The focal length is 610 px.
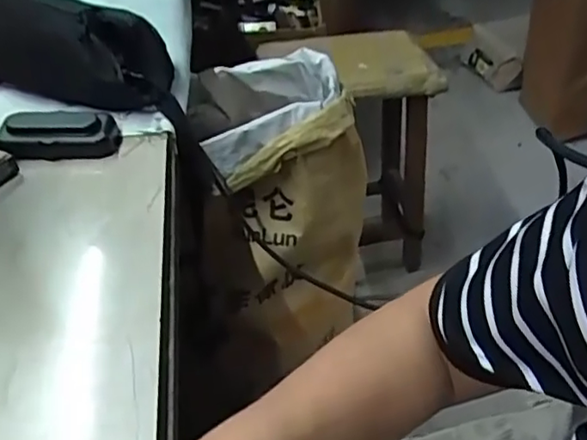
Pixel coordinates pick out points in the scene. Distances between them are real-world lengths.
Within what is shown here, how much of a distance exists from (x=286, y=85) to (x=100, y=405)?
0.627 meters

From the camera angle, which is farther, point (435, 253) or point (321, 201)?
point (435, 253)

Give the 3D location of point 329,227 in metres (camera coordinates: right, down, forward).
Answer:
(0.049, 0.010, 0.810)

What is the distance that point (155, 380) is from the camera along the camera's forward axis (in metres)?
0.398

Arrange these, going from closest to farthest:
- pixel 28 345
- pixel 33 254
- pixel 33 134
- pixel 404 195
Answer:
pixel 28 345, pixel 33 254, pixel 33 134, pixel 404 195

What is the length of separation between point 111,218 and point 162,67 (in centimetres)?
20.0

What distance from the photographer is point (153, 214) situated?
518 mm

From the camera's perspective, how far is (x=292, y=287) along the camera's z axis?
0.801 meters

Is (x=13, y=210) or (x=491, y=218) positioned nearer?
(x=13, y=210)

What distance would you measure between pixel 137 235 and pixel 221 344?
303mm

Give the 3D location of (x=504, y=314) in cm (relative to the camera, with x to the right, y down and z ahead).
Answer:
(11.6, 5.2, 32.7)

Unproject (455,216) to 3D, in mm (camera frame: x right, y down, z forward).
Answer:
(484, -12, 1790)

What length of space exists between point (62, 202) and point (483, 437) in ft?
1.375

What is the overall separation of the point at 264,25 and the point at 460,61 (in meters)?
1.370

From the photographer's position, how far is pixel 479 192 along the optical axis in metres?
1.872

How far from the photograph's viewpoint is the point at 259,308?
773 millimetres

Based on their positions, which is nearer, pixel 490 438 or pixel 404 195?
pixel 490 438

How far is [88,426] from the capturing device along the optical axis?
376mm

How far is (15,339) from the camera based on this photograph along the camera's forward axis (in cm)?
43.1

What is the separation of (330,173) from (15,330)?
0.401 meters

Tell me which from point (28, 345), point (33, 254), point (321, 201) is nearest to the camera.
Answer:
point (28, 345)

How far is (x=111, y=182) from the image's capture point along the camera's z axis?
1.802ft

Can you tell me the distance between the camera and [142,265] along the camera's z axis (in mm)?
479
